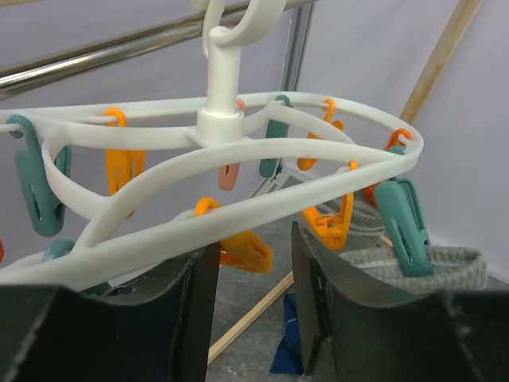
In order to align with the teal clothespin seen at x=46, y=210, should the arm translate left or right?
left
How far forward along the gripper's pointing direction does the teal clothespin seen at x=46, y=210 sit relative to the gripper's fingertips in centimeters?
2.0
